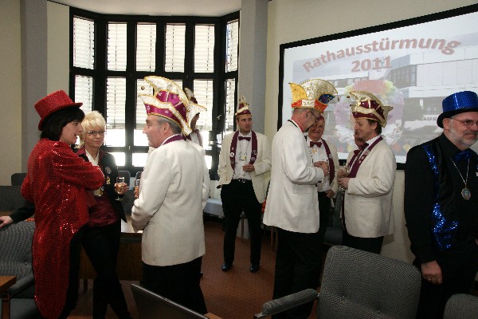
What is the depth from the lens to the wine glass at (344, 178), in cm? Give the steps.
Edge pixels: (346, 165), (342, 191)
Physical span across the line of sight ≈ 21.0 cm
Apparent span = √((346 − 342)² + (191 − 165)²) = 26 px
Focal length ≈ 360 px
Depth = focal length × physical span ÷ apparent span = 360 × 21.0 ÷ 26 = 290.8 cm
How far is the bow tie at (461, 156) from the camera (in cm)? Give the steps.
Edge pixels: (453, 159), (471, 153)
Physical span across the line of sight ≈ 10.5 cm
Apparent span = √((471 − 453)² + (159 − 153)²) = 19 px
Depth = focal length × physical span ÷ apparent span = 360 × 10.5 ÷ 19 = 198.9 cm
